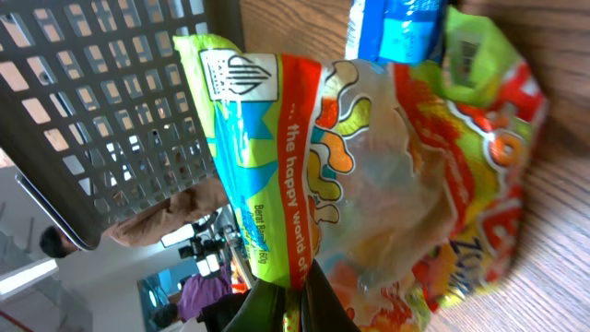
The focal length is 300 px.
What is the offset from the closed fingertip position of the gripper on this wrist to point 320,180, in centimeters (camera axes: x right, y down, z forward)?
(0.9, -3.0, 0.3)

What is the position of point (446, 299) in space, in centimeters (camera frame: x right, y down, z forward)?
(7.5, 6.6, 14.5)

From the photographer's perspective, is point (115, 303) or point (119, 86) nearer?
point (119, 86)

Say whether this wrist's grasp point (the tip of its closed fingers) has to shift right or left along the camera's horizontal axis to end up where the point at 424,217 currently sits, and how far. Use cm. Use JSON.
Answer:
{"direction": "right", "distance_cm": 5.4}

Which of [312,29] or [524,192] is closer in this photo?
[524,192]

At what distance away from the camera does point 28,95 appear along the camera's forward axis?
0.28 m

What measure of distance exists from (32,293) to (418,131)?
4.74 metres

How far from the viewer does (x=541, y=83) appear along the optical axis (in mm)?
112

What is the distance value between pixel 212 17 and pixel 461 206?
1.086 ft

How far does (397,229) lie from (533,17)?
0.09m

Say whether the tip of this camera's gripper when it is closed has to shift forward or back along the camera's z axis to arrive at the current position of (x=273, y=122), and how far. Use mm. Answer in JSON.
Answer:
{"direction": "back", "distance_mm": 31}

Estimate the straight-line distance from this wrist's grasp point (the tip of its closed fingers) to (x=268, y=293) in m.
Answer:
0.03

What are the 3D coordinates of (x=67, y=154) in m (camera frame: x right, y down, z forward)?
(-0.251, -0.011, 0.331)

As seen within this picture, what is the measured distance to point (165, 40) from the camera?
327 millimetres

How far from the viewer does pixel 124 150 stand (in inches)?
14.44

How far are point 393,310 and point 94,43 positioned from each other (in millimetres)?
342

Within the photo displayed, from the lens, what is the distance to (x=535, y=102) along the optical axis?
10.9 cm

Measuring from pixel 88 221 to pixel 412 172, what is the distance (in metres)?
0.42

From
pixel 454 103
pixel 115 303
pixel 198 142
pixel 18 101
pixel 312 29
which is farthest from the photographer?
pixel 115 303

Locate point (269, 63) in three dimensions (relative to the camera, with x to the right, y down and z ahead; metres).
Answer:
(-0.005, -0.020, 0.060)

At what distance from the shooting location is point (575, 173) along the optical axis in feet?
0.37

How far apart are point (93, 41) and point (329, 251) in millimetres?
318

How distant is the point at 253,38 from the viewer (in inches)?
13.67

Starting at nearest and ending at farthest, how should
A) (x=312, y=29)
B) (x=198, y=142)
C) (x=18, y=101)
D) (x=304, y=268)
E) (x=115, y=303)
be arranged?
(x=304, y=268), (x=312, y=29), (x=18, y=101), (x=198, y=142), (x=115, y=303)

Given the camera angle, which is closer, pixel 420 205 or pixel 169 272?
pixel 420 205

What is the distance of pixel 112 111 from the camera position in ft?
1.10

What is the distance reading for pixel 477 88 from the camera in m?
0.11
